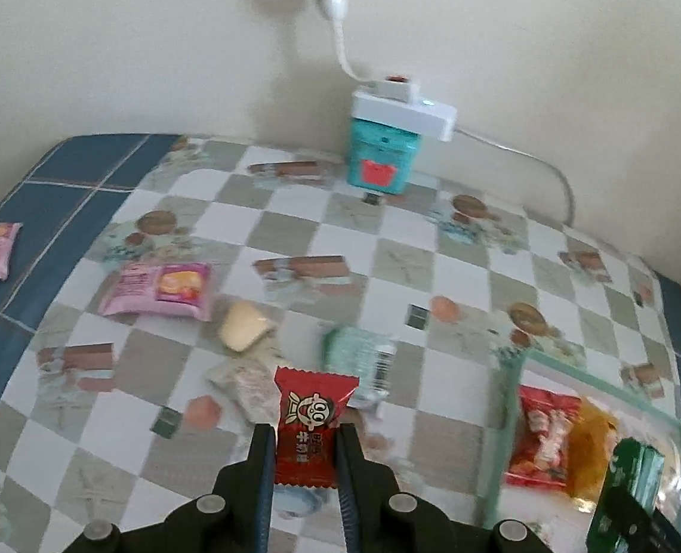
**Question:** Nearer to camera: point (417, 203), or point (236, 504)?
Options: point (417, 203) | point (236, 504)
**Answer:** point (236, 504)

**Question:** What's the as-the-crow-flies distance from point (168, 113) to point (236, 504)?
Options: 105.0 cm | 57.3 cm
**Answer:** 57.3 cm

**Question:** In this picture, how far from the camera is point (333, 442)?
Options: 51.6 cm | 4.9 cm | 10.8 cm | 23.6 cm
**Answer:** 10.8 cm

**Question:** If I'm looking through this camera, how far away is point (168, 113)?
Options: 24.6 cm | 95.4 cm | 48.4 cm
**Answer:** 48.4 cm

